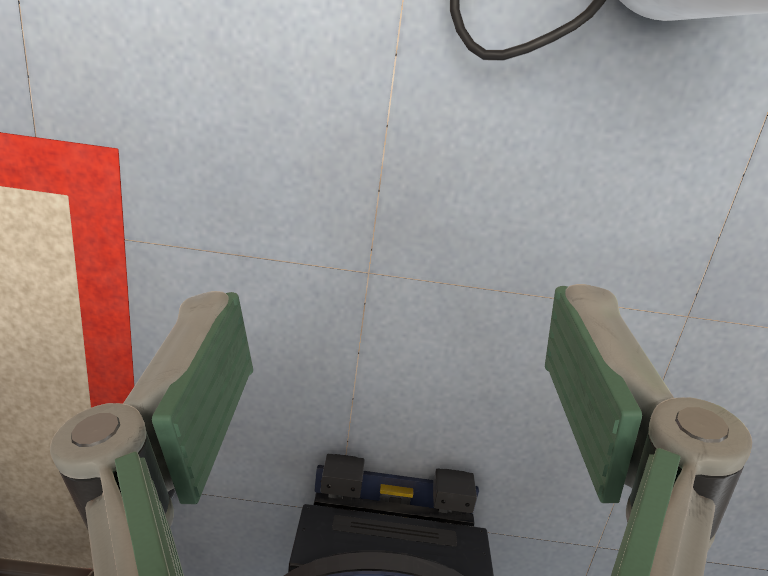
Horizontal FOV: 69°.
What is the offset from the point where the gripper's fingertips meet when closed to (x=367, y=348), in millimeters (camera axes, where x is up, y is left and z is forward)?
(-85, 30, 783)

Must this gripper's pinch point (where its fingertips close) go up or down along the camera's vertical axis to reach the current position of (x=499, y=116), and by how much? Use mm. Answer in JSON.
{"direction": "up", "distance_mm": 248}

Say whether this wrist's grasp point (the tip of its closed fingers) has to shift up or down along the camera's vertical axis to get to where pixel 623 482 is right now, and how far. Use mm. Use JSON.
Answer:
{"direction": "down", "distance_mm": 23}

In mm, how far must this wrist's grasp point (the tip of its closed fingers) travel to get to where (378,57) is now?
682

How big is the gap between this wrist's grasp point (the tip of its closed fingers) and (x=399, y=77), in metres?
0.680

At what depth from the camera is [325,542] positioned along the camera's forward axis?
0.895 meters

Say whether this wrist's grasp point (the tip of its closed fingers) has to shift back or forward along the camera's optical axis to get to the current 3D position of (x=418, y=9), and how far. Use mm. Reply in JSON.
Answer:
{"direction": "forward", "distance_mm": 578}

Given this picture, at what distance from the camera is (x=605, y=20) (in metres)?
0.708

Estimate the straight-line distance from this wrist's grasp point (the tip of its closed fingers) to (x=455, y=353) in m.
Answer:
0.792

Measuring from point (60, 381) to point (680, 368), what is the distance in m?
1.047

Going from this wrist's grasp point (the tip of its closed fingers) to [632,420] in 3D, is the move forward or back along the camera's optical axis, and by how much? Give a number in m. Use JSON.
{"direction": "back", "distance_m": 0.039}

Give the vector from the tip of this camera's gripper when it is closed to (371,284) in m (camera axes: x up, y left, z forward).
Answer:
(0.020, 0.022, 0.736)

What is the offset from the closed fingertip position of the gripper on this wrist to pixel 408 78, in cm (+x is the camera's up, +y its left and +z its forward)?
(29.4, -3.0, 61.2)

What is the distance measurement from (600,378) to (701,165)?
0.799 metres

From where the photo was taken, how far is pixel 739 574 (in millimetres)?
1080

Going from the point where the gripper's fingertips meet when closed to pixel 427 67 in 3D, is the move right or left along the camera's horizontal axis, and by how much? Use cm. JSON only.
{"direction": "right", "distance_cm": 5.5}

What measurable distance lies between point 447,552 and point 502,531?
20.4cm

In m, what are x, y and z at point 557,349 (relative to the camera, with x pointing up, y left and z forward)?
(-0.015, -0.042, 0.134)

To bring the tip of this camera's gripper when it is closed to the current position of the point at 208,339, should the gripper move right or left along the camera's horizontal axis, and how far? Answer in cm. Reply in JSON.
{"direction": "left", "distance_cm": 4.1}

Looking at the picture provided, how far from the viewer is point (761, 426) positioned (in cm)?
94.2
